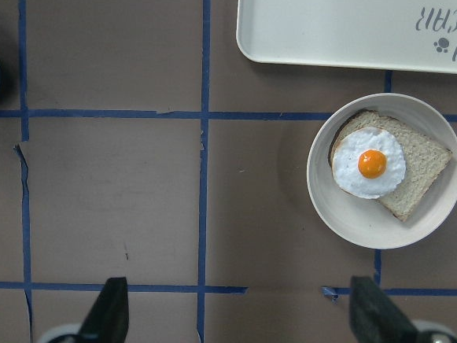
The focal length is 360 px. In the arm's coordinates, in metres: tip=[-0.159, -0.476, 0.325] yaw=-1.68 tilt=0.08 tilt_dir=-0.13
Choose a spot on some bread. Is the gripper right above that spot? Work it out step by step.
Bread: at (426, 157)
Going straight down, the gripper lands at: (218, 190)
Gap right in the image ≈ 0.264 m
Gap up in the image ≈ 0.040 m
Image right, in the arm's axes = (cos(yaw), sin(yaw)) = (cos(-1.68), sin(-1.68)) = (-0.109, -0.994)
Image up, in the arm's axes = (-sin(yaw), cos(yaw)) = (0.994, -0.109)
Move = gap right * image right + gap up * image up = 0.264 * (-0.109, -0.994) + 0.040 * (0.994, -0.109) = (0.011, -0.267) m
Target = tip + move = (-0.159, -0.476) + (0.011, -0.267) = (-0.148, -0.743) m
Length of the move = sqrt(0.011^2 + (-0.267)^2) = 0.267 m
Lined up (within 0.02 m)? 0.267 >= 0.02, so no
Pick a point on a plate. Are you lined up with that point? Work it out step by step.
Plate: at (361, 221)
Going straight down, the gripper lands at: (218, 190)
Gap right in the image ≈ 0.190 m
Gap up in the image ≈ -0.045 m
Image right, in the arm's axes = (cos(yaw), sin(yaw)) = (cos(-1.68), sin(-1.68)) = (-0.109, -0.994)
Image up, in the arm's axes = (-sin(yaw), cos(yaw)) = (0.994, -0.109)
Move = gap right * image right + gap up * image up = 0.190 * (-0.109, -0.994) + (-0.045) * (0.994, -0.109) = (-0.065, -0.184) m
Target = tip + move = (-0.159, -0.476) + (-0.065, -0.184) = (-0.224, -0.660) m
Length of the move = sqrt((-0.065)^2 + (-0.184)^2) = 0.195 m
Lined up (within 0.02 m)? 0.195 >= 0.02, so no
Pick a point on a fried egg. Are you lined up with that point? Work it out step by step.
Fried egg: at (368, 165)
Going straight down, the gripper lands at: (218, 190)
Gap right in the image ≈ 0.186 m
Gap up in the image ≈ 0.032 m
Image right, in the arm's axes = (cos(yaw), sin(yaw)) = (cos(-1.68), sin(-1.68)) = (-0.109, -0.994)
Image up, in the arm's axes = (-sin(yaw), cos(yaw)) = (0.994, -0.109)
Move = gap right * image right + gap up * image up = 0.186 * (-0.109, -0.994) + 0.032 * (0.994, -0.109) = (0.012, -0.188) m
Target = tip + move = (-0.159, -0.476) + (0.012, -0.188) = (-0.147, -0.664) m
Length of the move = sqrt(0.012^2 + (-0.188)^2) = 0.188 m
Lined up (within 0.02 m)? 0.188 >= 0.02, so no
